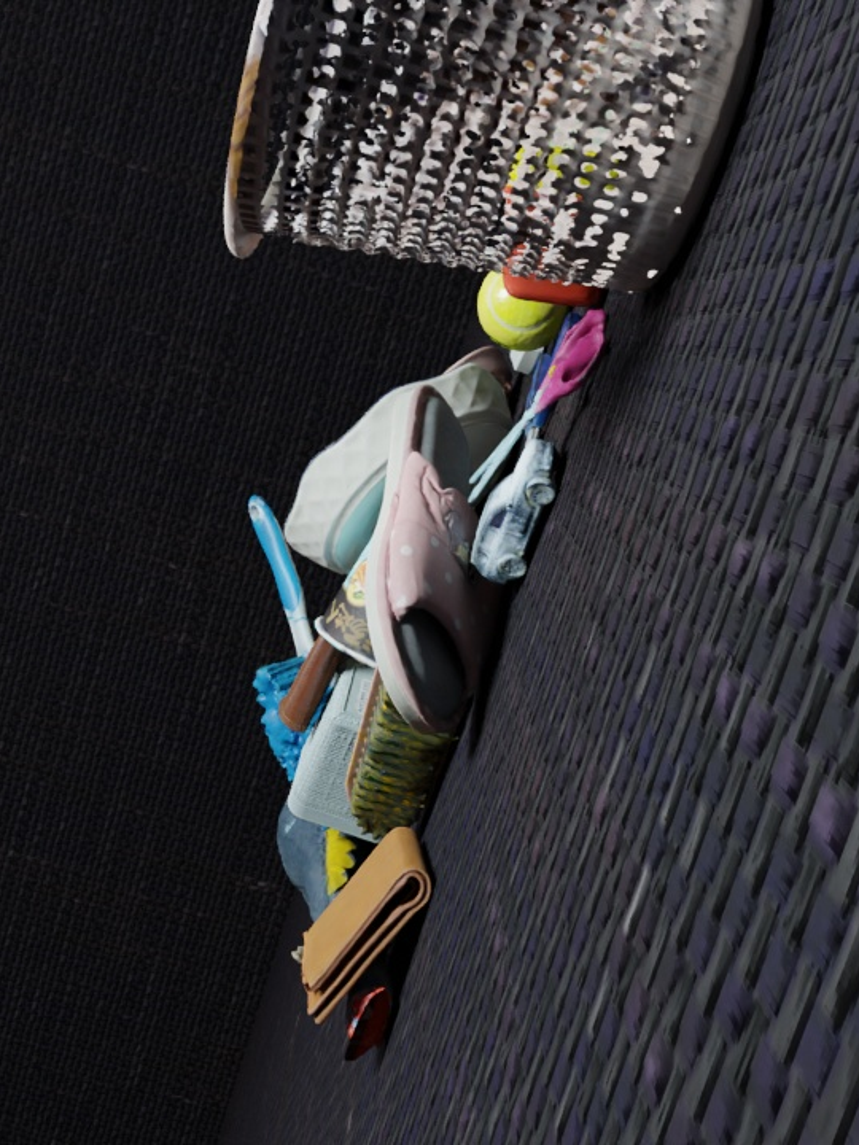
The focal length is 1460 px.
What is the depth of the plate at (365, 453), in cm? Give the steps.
Edges: (291, 548), (500, 378)
Actual span across the view ≈ 20.8 cm
Apparent span = sqrt((500 - 291)^2 + (548 - 378)^2) = 269 px
Depth = focal length * actual span / apparent span = 1460 * 20.8 / 269 = 112.9 cm
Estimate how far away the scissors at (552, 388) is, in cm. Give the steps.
Edges: (599, 308), (472, 504)
Actual span across the view ≈ 13.3 cm
Apparent span = sqrt((599 - 472)^2 + (504 - 308)^2) = 234 px
Depth = focal length * actual span / apparent span = 1460 * 13.3 / 234 = 83.0 cm
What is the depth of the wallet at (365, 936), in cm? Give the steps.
Edges: (422, 851), (303, 988)
Actual span across the view ≈ 11.0 cm
Apparent span = sqrt((422 - 303)^2 + (988 - 851)^2) = 181 px
Depth = focal length * actual span / apparent span = 1460 * 11.0 / 181 = 88.7 cm
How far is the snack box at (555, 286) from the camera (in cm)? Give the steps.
Edges: (516, 158), (600, 305)
Actual span across the view ≈ 10.1 cm
Apparent span = sqrt((600 - 516)^2 + (305 - 158)^2) = 169 px
Depth = focal length * actual span / apparent span = 1460 * 10.1 / 169 = 87.3 cm
